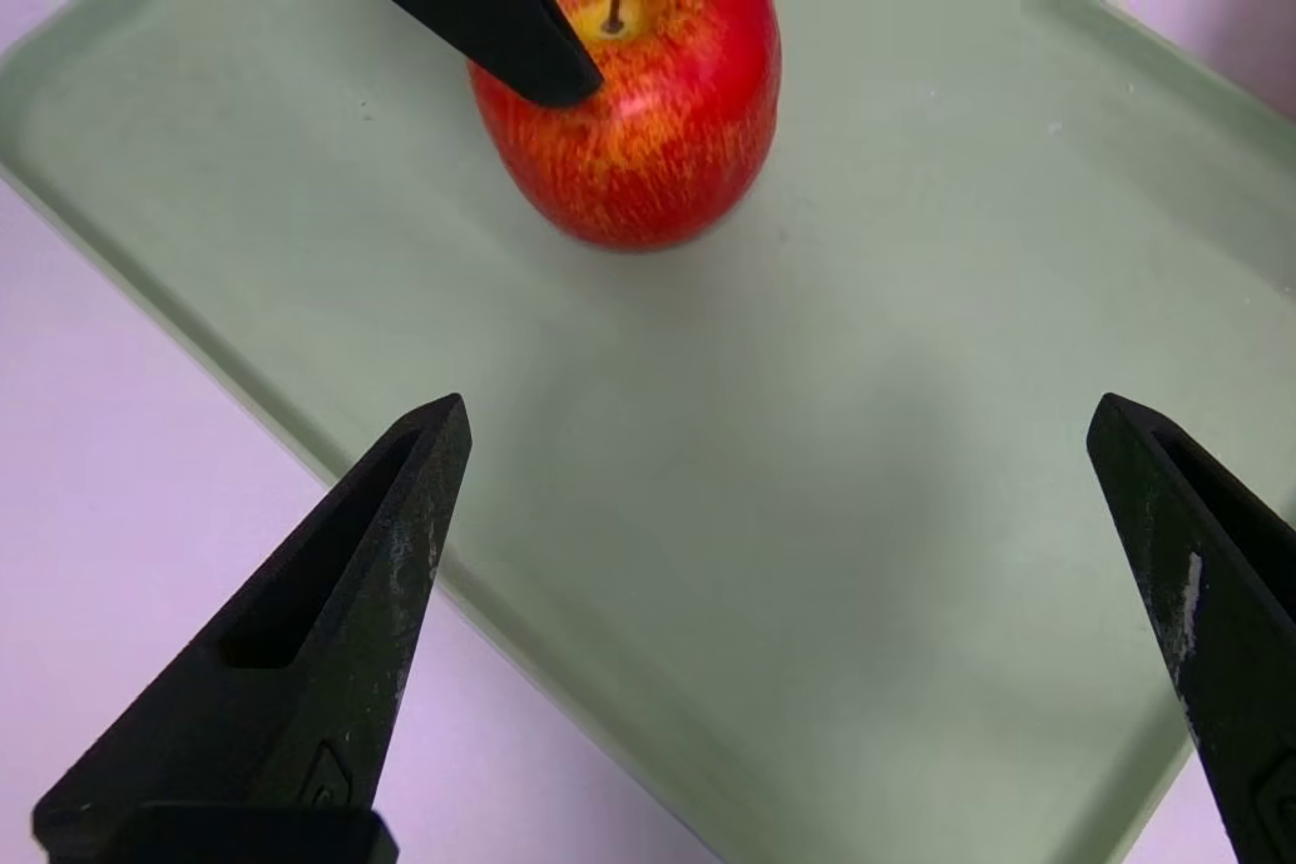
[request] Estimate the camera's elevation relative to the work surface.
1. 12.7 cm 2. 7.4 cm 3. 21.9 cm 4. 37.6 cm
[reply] 3. 21.9 cm
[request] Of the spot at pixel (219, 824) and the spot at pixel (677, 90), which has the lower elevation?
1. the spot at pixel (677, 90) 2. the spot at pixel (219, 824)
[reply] 1. the spot at pixel (677, 90)
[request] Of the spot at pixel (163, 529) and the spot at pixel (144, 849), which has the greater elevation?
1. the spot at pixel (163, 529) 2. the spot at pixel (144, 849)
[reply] 2. the spot at pixel (144, 849)
